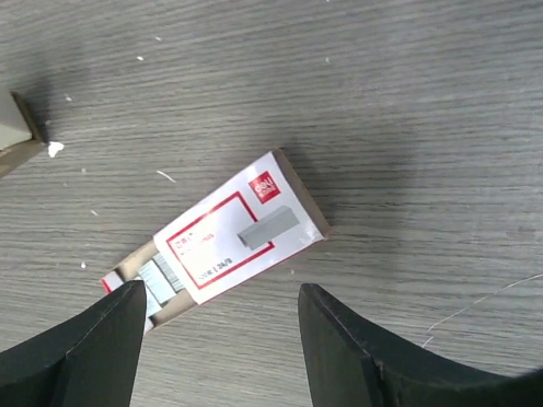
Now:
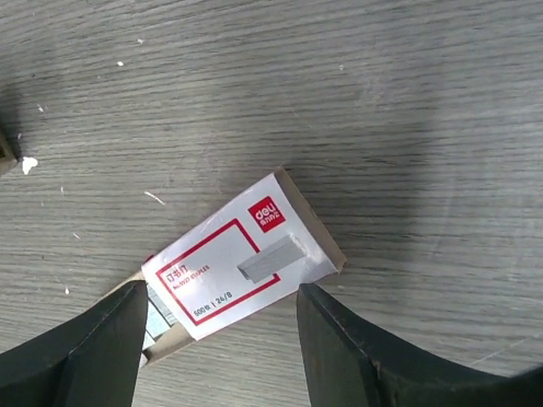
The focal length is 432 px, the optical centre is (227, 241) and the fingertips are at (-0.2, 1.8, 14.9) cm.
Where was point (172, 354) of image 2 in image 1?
[176, 320]
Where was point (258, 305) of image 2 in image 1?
[255, 270]
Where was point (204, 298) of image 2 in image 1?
[207, 263]
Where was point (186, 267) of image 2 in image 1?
[193, 235]
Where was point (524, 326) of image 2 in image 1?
[485, 284]
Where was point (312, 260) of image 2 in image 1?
[302, 229]
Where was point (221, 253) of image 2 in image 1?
[224, 222]
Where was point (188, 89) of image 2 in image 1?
[198, 79]
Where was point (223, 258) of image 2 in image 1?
[226, 227]
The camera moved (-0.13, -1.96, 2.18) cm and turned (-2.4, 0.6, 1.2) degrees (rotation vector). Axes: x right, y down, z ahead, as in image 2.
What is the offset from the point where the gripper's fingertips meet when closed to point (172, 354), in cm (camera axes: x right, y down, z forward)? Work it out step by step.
Same point in image 1: (176, 320)
Lens distortion: small
Without the rotation = (176, 320) rotated by (2.4, -0.6, -1.2) degrees = (173, 303)
Parallax in y = 303 − 354 = -51 px
Pixels from centre = 303 − 241 = 62 px
Depth = (focal length × move down − pixels from centre × move ahead) ÷ parallax = (432 × (-1.96) − 62 × 2.18) ÷ (-51) = (-846.72 − 135.16) ÷ (-51) = -981.88 ÷ (-51) = 19.3 cm
Right of the camera = (x − centre x) × depth ÷ focal length = (172 − 227) × 19.3 ÷ 432 = -2.5 cm
Down from the camera = (y − centre y) × depth ÷ focal length = (354 − 241) × 19.3 ÷ 432 = 5.0 cm
Offset = (right, down, depth) − fingertips = (-2.5, 5.0, 19.3) − (-0.2, 1.8, 14.9) = (-2.3, 3.2, 4.4) cm
Would the fingertips close on that exact spot? no
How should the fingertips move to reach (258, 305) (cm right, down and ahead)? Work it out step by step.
Same point in image 1: (255, 270)
Lens distortion: small
Without the rotation = (255, 270) rotated by (2.4, -0.6, -1.2) degrees = (251, 251)
Parallax in y = 251 − 305 = -54 px
Pixels from centre = 251 − 241 = 10 px
Depth = (focal length × move down − pixels from centre × move ahead) ÷ parallax = (432 × (-1.96) − 10 × 2.18) ÷ (-54) = (-846.72 − 21.8) ÷ (-54) = -868.52 ÷ (-54) = 16.1 cm
Right of the camera = (x − centre x) × depth ÷ focal length = (258 − 227) × 16.1 ÷ 432 = 1.2 cm
Down from the camera = (y − centre y) × depth ÷ focal length = (305 − 241) × 16.1 ÷ 432 = 2.4 cm
Offset = (right, down, depth) − fingertips = (1.2, 2.4, 16.1) − (-0.2, 1.8, 14.9) = (1.4, 0.6, 1.2) cm
Would the fingertips close on that exact spot? maybe
